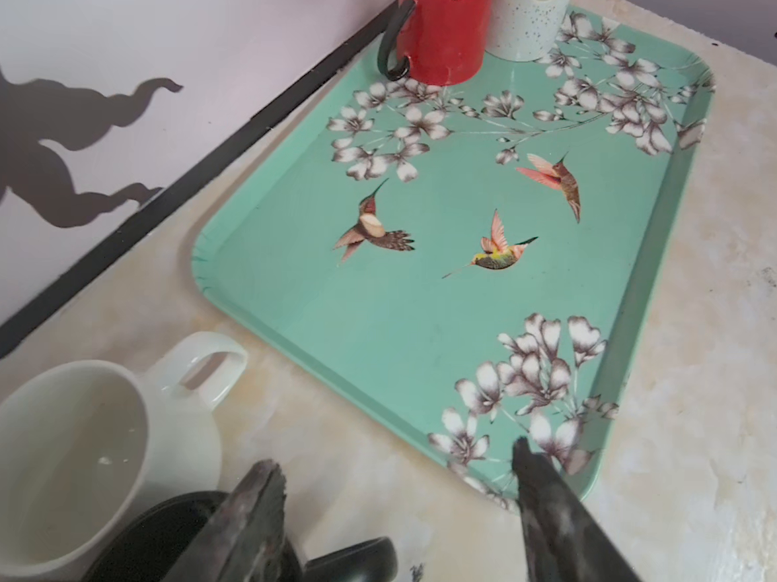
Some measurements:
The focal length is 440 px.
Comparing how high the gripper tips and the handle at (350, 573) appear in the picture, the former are higher.
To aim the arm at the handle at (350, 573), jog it 0.017 m left and 0.108 m down.
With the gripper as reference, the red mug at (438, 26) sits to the right.
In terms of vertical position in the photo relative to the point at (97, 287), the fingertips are further down.
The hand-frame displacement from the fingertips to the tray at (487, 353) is 0.067 m right, 0.120 m down and 0.179 m forward.
